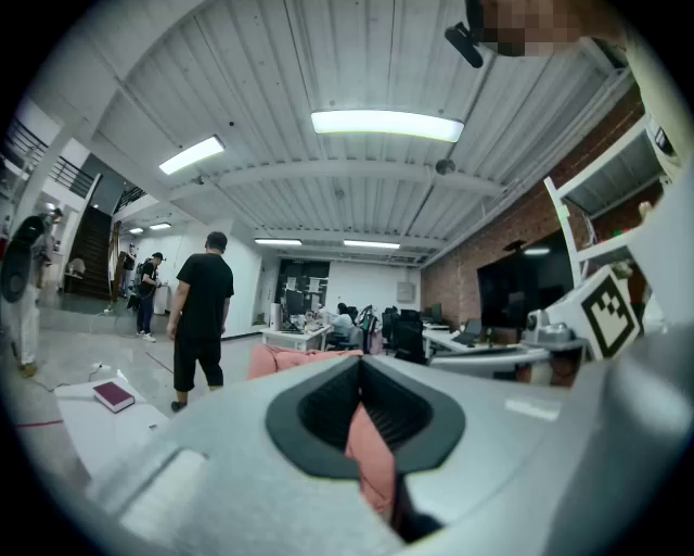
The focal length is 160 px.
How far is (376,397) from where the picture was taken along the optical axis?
8.9cm

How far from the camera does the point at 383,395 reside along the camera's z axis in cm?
8.3

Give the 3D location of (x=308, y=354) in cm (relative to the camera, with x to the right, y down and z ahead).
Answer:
(-24.1, 43.3, 84.6)

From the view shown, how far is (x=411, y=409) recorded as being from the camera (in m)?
0.063

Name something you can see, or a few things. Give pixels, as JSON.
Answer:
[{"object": "maroon book", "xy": [112, 394]}, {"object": "person", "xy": [202, 320]}]

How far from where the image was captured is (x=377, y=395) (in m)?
0.088

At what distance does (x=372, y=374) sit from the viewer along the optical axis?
3.70 inches

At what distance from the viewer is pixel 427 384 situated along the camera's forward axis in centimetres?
6.4

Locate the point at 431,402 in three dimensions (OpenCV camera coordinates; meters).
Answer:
(0.033, 0.052, 0.054)

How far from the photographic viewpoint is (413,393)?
62mm

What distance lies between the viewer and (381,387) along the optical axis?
8.6 centimetres
